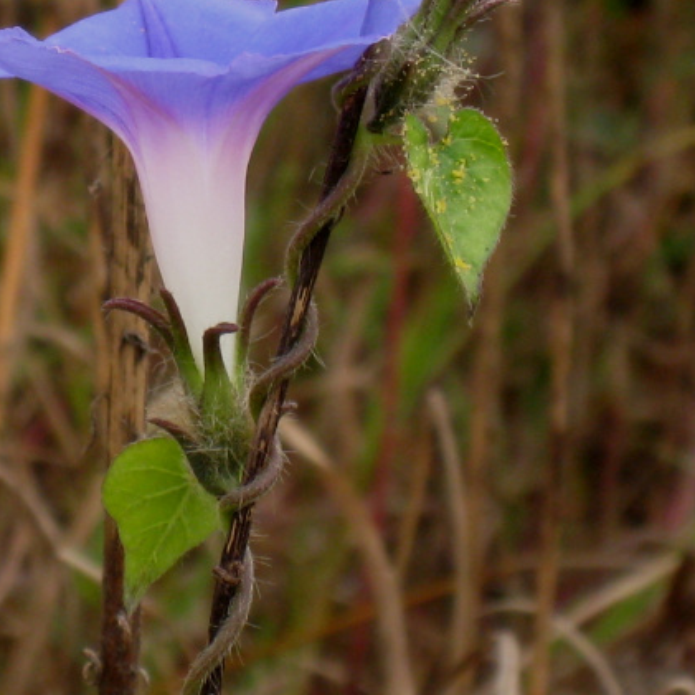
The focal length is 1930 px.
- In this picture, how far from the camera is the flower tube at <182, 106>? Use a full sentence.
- The estimated depth of the flower tube at <182, 106> from the camera is 154 mm.
